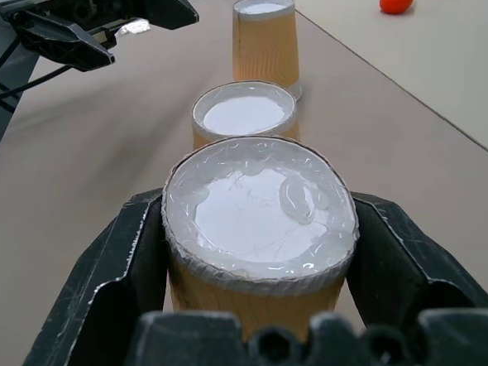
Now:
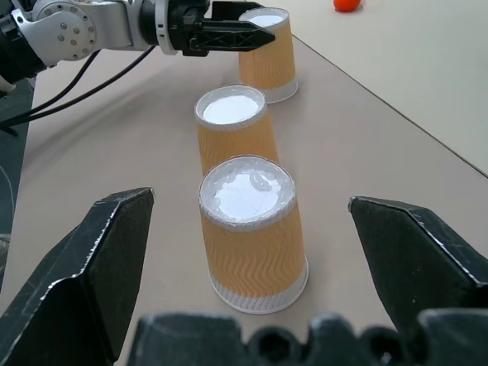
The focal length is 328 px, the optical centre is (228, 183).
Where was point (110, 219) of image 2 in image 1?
on the gripper
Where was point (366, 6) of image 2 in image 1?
[418, 8]
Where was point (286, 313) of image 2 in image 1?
out of view
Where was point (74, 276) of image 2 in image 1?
on the gripper
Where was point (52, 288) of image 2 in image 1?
on the gripper
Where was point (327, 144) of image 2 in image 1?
[368, 170]
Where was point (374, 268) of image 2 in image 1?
on the gripper
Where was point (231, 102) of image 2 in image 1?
[245, 104]
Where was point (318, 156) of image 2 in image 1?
[356, 185]
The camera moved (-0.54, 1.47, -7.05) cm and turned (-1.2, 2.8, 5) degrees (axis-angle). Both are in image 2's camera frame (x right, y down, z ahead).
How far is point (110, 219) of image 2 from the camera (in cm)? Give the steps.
In image 1: it moves with the camera, so can't triangulate
Estimated depth ≈ 7.0 cm
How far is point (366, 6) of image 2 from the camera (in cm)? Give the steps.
In image 1: (418, 8)
Lens distortion: small
Corrected for the turn = (418, 8) rotated by (1.2, -2.8, -5) degrees = (383, -11)
Shift in x = 383 - 366 = 17 px
Pixels from centre = 383 - 228 = 155 px
Depth = (focal length × move right - pixels from centre × move ahead) / shift = (328 × (-0.54) - 155 × (-7.05)) / 17 = (-177.12 - (-1092.75)) / 17 = 915.63 / 17 = 53.9 cm
